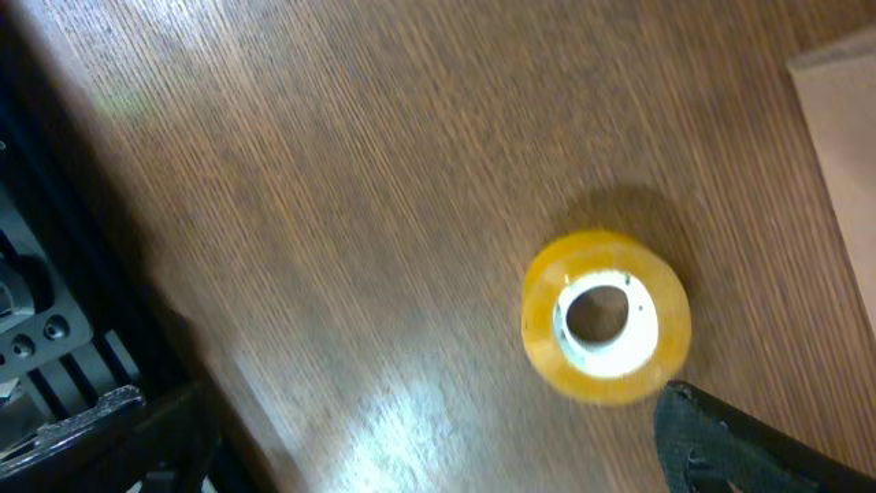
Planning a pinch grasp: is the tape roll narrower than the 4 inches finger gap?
yes
